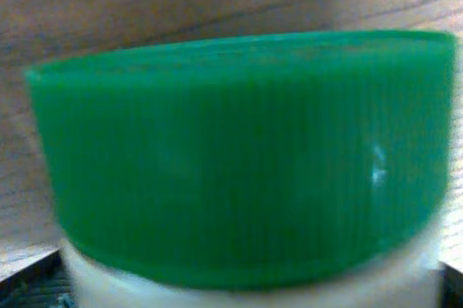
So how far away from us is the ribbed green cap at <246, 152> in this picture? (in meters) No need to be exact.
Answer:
Somewhere near 0.08 m.
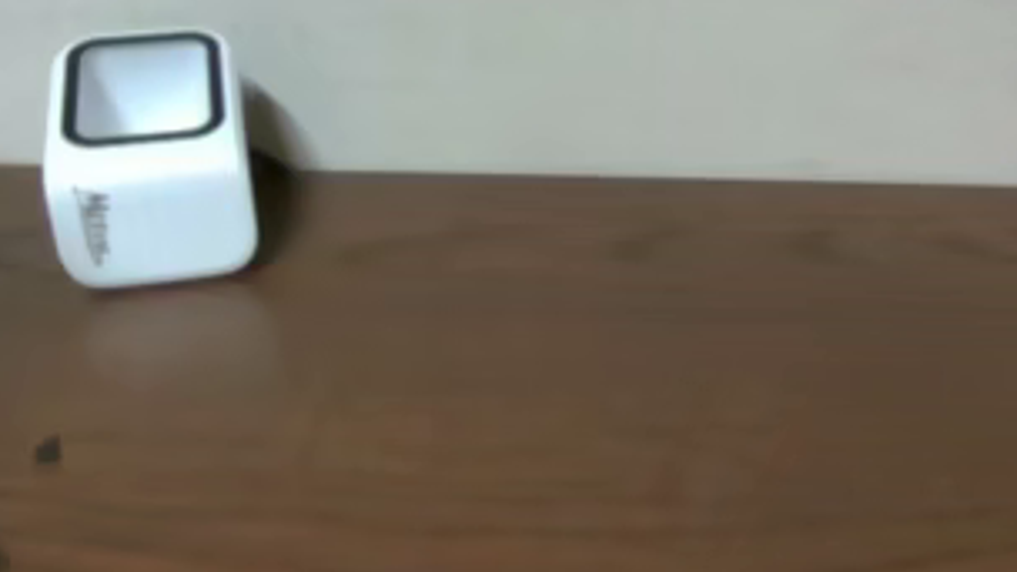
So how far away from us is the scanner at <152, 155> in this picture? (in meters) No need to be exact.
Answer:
Somewhere near 0.48 m.
